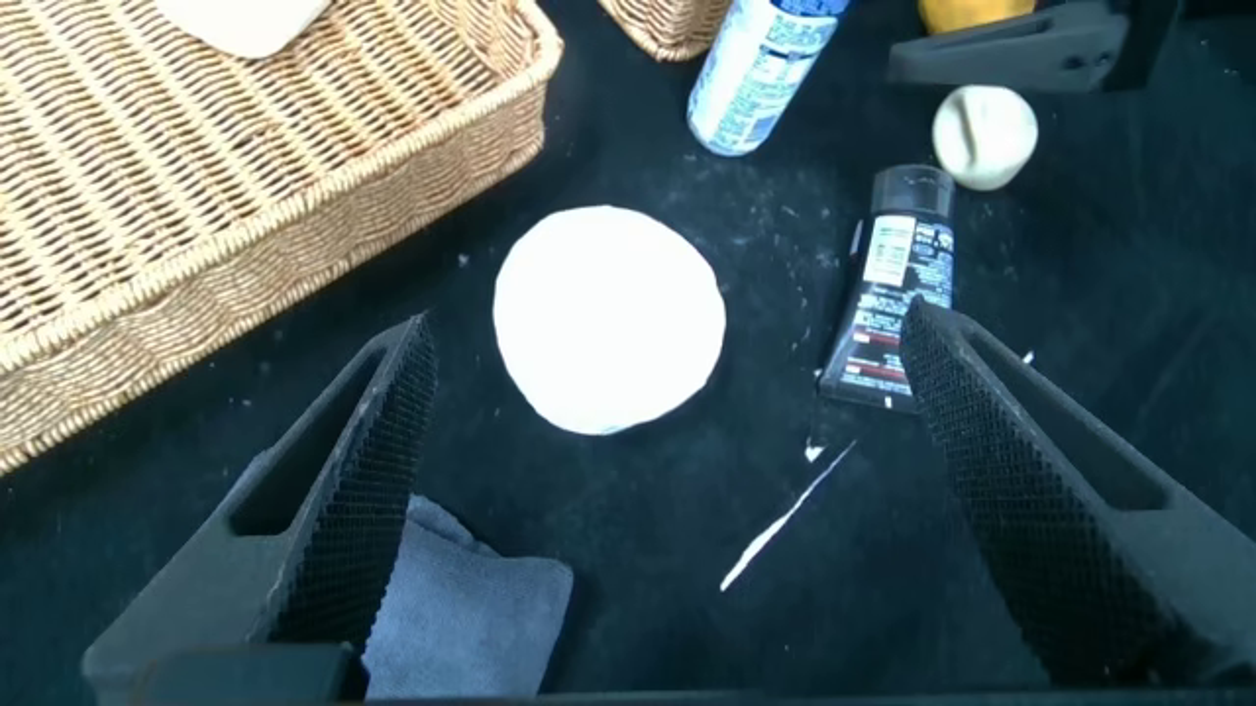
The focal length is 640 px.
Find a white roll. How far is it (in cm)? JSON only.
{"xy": [609, 302], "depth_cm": 28.2}
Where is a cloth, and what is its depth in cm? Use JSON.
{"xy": [468, 618], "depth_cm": 22.4}
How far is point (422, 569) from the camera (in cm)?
22.7
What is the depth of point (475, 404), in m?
0.294
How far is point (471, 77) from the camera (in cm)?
34.3
